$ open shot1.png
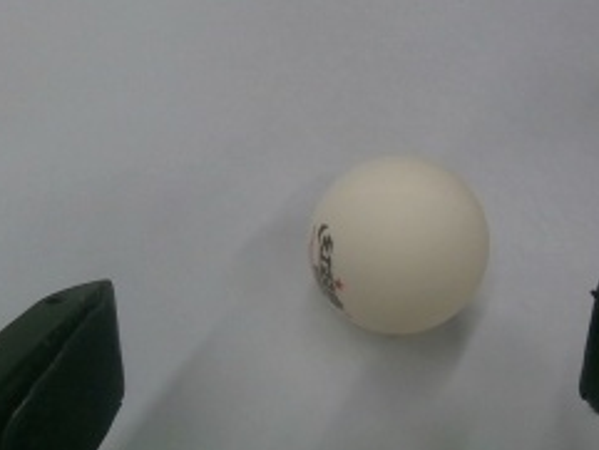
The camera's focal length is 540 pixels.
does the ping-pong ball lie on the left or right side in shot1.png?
Right.
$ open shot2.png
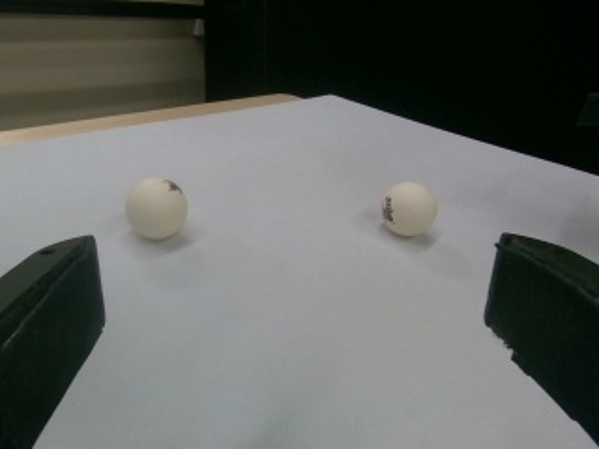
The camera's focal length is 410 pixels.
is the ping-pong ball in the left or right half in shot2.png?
Left.
